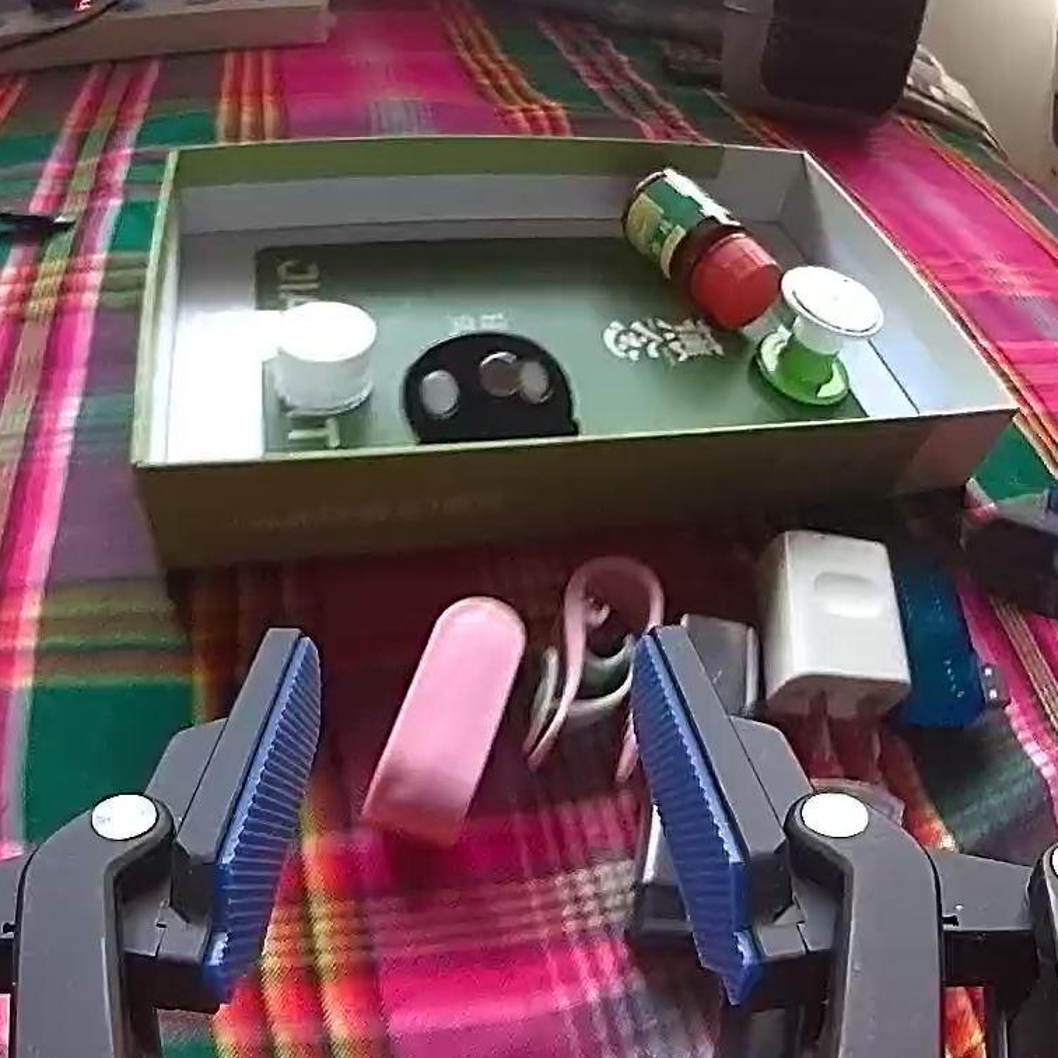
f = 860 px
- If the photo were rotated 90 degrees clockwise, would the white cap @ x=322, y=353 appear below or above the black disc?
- above
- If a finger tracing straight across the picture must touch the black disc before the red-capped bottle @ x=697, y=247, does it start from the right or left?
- left
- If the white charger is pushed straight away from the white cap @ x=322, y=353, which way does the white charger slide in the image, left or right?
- right
